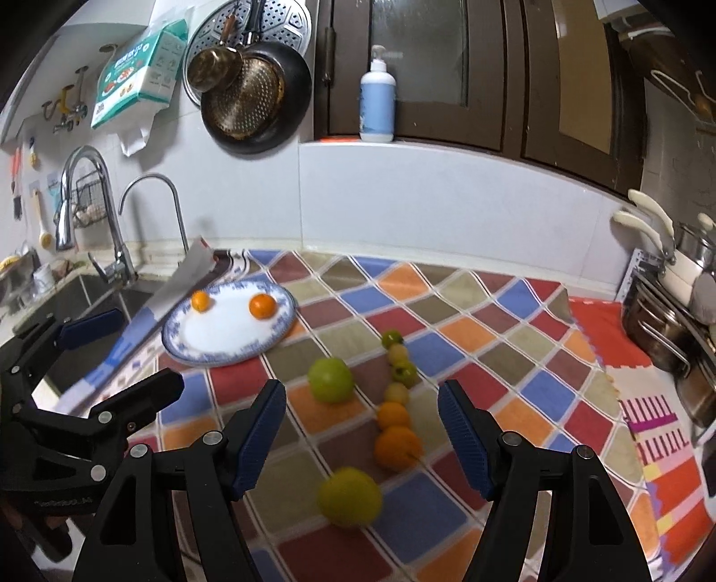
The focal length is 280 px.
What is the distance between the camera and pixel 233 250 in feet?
1.685

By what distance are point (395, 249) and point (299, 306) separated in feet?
0.665

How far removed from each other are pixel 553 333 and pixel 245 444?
47.2 centimetres

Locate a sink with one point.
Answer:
(89,305)

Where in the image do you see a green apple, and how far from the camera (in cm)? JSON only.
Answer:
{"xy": [330, 379], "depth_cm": 25.9}

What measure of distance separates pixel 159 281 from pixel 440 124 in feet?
2.290

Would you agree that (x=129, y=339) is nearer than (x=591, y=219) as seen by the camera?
Yes

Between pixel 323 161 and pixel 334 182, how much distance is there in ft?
0.145

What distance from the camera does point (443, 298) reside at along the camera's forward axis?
18.15 inches

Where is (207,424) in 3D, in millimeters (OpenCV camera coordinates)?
(-163, 122, 240)

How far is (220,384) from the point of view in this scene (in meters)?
0.286

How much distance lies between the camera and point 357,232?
1.606 ft

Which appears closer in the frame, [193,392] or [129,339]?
[193,392]

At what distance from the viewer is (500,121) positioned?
380 millimetres

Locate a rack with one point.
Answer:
[631, 273]

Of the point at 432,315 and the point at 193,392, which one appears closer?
the point at 193,392

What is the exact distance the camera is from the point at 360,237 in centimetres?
49.5

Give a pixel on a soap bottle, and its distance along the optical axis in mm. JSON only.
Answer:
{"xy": [377, 96], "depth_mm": 351}

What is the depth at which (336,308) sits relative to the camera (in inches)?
16.77

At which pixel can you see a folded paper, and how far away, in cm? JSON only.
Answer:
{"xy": [179, 287], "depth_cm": 44.1}

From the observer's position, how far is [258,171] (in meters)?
0.445

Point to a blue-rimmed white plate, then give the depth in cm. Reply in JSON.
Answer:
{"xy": [210, 345], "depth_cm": 33.8}

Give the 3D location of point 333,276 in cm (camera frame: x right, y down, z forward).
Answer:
(-5.3, -5.7, 49.8)
